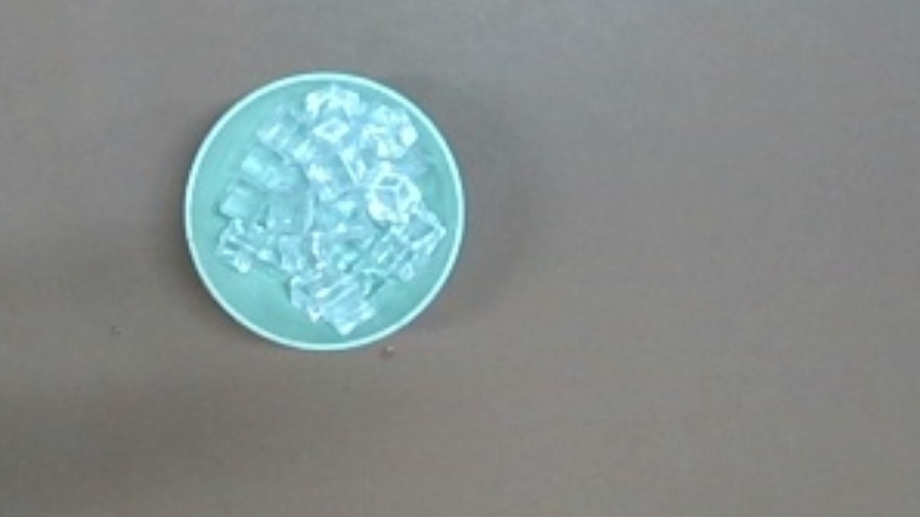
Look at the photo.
* **width (the bowl) (inches):** 5.3
